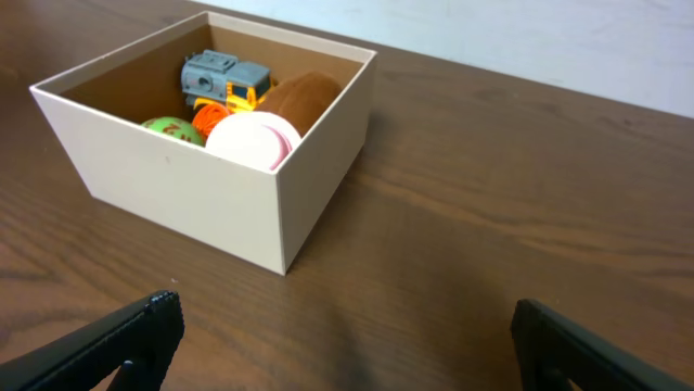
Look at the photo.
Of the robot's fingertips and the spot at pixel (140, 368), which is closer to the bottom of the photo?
The spot at pixel (140, 368) is closer to the bottom edge than the robot's fingertips.
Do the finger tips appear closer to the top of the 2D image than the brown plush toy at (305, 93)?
No.
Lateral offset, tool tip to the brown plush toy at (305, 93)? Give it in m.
Should be 0.032 m to the left.
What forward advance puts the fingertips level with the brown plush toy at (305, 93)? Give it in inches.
Something like 8.6 in.
